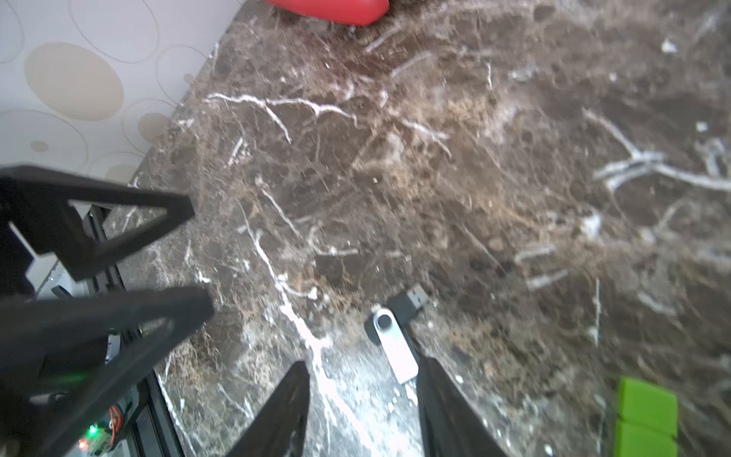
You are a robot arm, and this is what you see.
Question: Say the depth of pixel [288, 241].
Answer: about 10.1 in

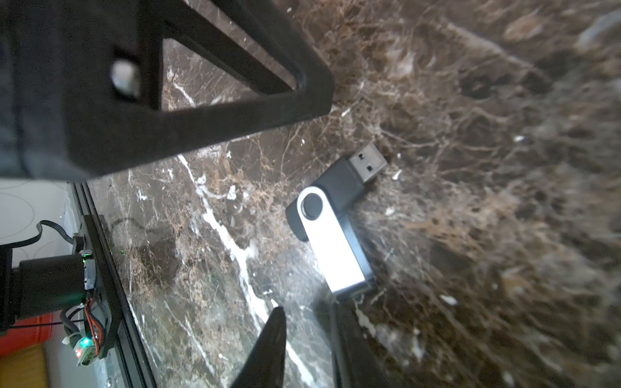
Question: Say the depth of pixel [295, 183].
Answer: about 4.6 in

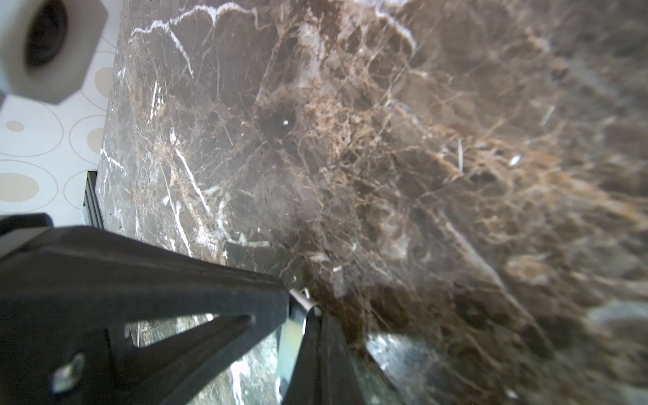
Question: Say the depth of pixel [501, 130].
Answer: about 2.6 in

